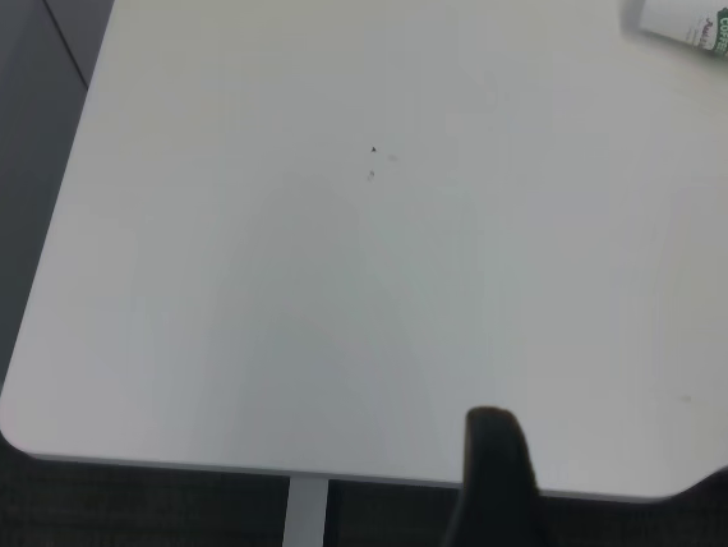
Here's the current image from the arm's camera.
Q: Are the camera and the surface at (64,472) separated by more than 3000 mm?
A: No.
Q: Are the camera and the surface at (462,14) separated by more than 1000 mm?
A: No.
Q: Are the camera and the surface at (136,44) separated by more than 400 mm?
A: Yes.
